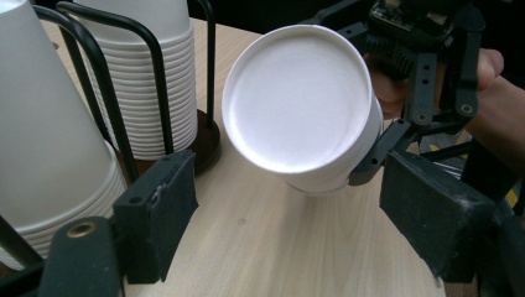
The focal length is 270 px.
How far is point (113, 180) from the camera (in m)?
0.16
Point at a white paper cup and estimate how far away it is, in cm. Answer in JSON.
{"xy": [301, 113], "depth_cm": 9.4}
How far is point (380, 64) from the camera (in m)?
0.18
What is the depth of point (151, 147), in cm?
21.7
